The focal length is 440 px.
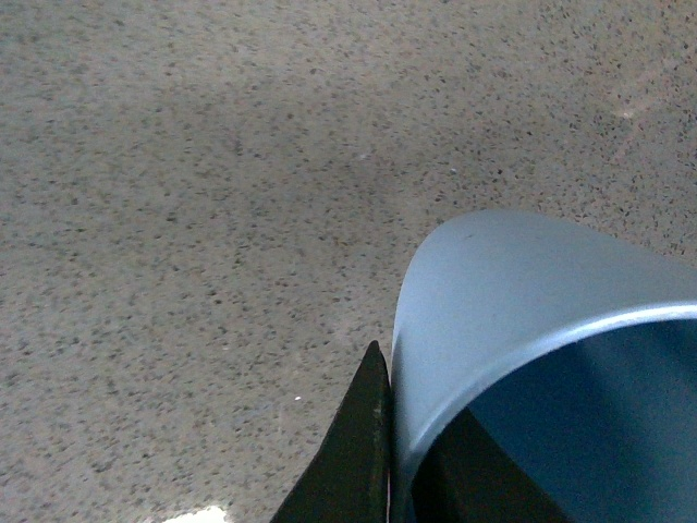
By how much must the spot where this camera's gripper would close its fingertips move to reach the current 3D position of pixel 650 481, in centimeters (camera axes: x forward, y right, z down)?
(0.6, 6.7, 3.2)

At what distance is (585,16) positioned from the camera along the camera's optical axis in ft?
0.79

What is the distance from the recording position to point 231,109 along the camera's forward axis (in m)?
0.22

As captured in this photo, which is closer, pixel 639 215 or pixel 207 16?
pixel 207 16

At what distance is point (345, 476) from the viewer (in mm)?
62

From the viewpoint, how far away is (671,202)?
0.788ft

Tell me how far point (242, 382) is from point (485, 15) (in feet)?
0.76

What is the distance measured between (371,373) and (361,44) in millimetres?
196

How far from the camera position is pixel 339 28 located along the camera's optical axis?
0.22 meters

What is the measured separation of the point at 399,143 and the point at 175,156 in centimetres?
11.3

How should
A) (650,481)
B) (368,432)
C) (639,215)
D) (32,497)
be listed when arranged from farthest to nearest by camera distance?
(639,215)
(32,497)
(650,481)
(368,432)

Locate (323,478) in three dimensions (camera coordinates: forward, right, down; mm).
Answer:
(61, -3, 30)

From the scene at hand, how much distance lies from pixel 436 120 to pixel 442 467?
0.20m

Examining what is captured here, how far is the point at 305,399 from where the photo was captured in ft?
0.71

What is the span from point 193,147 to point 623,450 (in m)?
0.21

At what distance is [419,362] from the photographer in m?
0.08

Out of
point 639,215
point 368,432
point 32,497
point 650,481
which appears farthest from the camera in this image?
point 639,215

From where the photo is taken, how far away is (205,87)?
0.22 metres

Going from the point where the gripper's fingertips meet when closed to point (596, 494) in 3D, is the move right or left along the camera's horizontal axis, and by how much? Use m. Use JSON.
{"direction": "right", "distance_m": 0.056}

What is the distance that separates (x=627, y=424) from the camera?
118 millimetres

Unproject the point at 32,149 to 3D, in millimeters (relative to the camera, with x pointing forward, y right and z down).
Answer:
(207, -152, -57)

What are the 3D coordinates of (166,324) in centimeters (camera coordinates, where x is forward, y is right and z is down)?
(21.1, -8.9, 2.8)

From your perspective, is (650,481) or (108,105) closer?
(650,481)

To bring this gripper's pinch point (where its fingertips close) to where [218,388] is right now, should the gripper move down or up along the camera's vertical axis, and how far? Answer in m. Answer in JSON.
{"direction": "down", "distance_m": 0.038}

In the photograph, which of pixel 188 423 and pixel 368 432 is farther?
pixel 188 423

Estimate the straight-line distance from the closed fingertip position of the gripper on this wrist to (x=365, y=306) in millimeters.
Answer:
119

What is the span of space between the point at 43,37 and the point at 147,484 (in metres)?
0.22
